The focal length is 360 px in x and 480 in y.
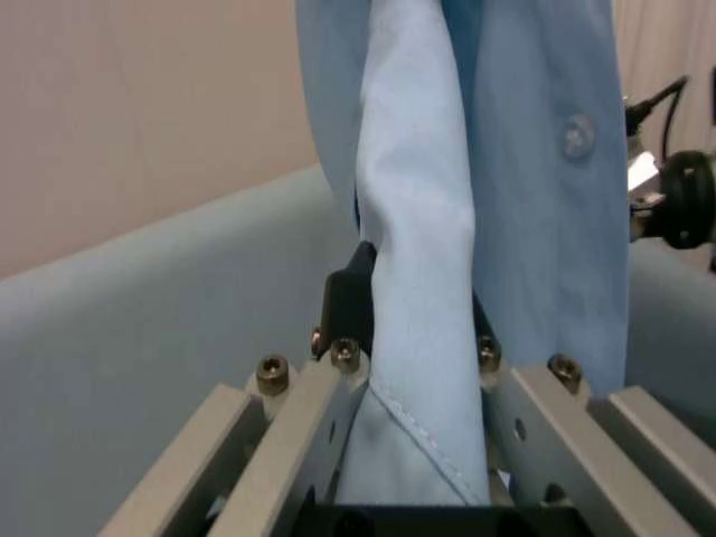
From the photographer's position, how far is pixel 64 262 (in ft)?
1.63

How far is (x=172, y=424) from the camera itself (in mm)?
564

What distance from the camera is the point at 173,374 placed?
1.826 feet

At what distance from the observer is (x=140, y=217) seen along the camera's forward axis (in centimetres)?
57.0

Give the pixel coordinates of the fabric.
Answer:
[425,256]

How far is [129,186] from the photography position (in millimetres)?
553

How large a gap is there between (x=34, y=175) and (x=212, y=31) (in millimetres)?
298

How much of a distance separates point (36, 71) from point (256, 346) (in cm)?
41.2

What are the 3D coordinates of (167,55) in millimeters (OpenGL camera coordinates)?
(-289, 249, -555)

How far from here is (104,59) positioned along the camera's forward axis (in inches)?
19.98

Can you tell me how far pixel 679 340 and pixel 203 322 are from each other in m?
0.72

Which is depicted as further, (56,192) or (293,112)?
(293,112)

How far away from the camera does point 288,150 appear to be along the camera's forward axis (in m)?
0.71

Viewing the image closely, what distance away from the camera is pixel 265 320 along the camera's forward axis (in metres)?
0.63

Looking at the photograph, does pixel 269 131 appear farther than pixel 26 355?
Yes

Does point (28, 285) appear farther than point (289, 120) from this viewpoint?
No

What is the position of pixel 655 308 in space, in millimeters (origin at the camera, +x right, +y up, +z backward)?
(450, -42, -539)

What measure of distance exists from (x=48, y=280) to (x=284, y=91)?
1.422 ft
